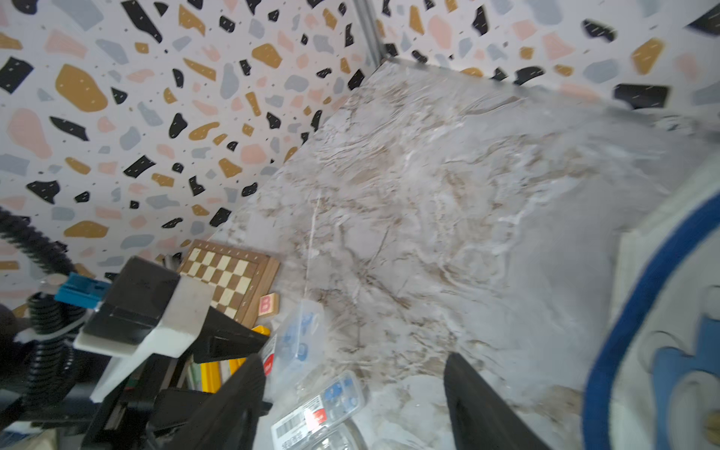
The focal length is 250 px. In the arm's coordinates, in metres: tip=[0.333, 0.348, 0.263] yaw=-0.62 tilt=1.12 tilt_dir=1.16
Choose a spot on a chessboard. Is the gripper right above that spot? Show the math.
Chessboard: pixel (238, 270)
Going straight down, the gripper lands at: (441, 398)
Gap right in the image: about -0.317 m
Gap up in the image: about 0.181 m
Image right, in the arm's axes = (cos(yaw), sin(yaw)) = (cos(-0.62), sin(-0.62)) = (0.814, -0.581)
Image up, in the arm's axes = (-sin(yaw), cos(yaw)) = (0.581, 0.814)
Move = gap right * image right + gap up * image up = -0.317 * (0.814, -0.581) + 0.181 * (0.581, 0.814) = (-0.153, 0.332) m
Target = tip + move = (0.333, 0.348) + (-0.153, 0.332) = (0.180, 0.680) m
Length of the move = sqrt((-0.153)^2 + 0.332^2) = 0.366 m
Lined up (within 0.02 m)? 0.366 >= 0.02, so no
